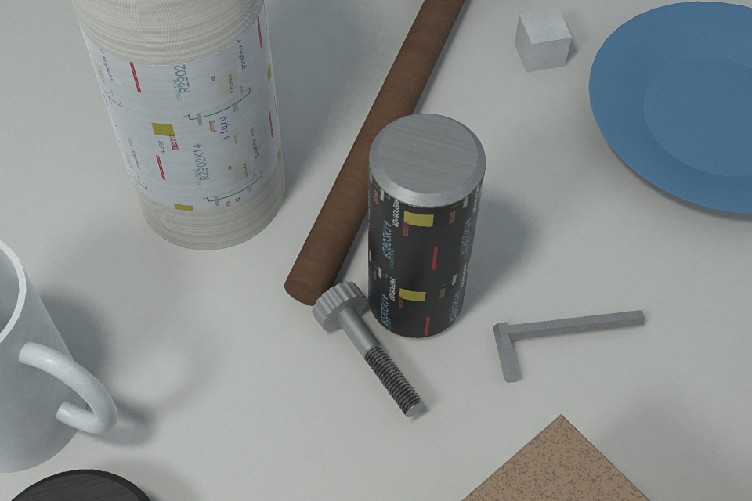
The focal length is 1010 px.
Point x=0, y=284 to the hex key at pixel x=551, y=329, how far? Give it in meters. Answer in a sentence. Answer: In the real scene, point x=0, y=284 and the hex key at pixel x=551, y=329 are separated by 0.285 m, point to point.
How far does the bolt at pixel x=347, y=317 lie from the point of view of this shot? Give it in meters. Answer in a sentence. Answer: The photo places the bolt at pixel x=347, y=317 at a depth of 0.540 m.
The mug at pixel x=33, y=391 is how far from the camera? Give it in meters. Answer in a sentence. Answer: Looking through the camera, the mug at pixel x=33, y=391 is about 0.467 m away.
How much is the distance from the bolt at pixel x=347, y=317 to the mug at pixel x=33, y=391? Give it in meters. Reply in plain English. Answer: Straight-line distance, the bolt at pixel x=347, y=317 to the mug at pixel x=33, y=391: 0.163 m.
Assess if the cube at pixel x=542, y=40 is at a larger distance from the camera than the hex key at pixel x=551, y=329. Return a boolean. Answer: True
